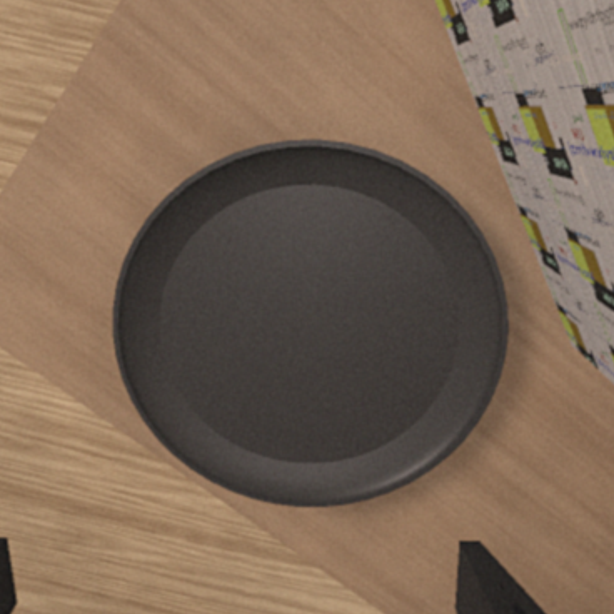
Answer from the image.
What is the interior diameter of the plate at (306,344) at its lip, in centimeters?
17.8 cm
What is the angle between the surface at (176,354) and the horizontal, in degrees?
0°
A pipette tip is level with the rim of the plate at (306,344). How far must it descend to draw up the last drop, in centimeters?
1.0 cm
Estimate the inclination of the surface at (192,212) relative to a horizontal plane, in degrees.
24°
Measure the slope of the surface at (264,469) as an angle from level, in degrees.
23°
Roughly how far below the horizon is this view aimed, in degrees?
71°
